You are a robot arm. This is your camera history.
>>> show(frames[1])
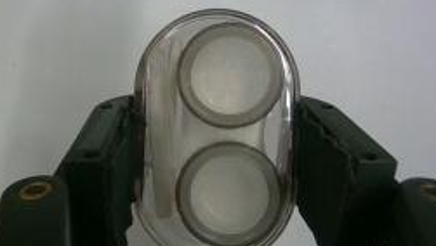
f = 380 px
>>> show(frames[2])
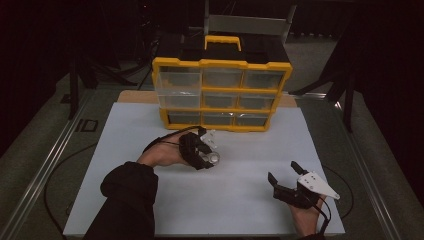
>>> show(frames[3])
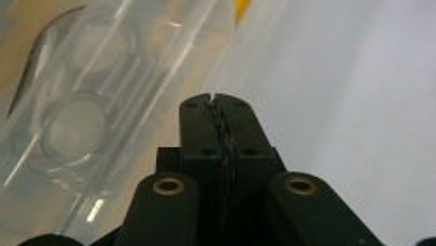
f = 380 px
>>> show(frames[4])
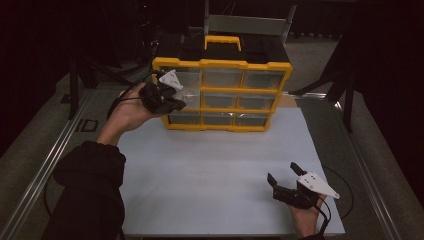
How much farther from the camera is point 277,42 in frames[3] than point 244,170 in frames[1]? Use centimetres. 30.5 centimetres
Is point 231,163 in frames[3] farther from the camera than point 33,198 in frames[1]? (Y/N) Y
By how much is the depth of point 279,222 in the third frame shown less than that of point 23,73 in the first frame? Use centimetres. 13.3 centimetres
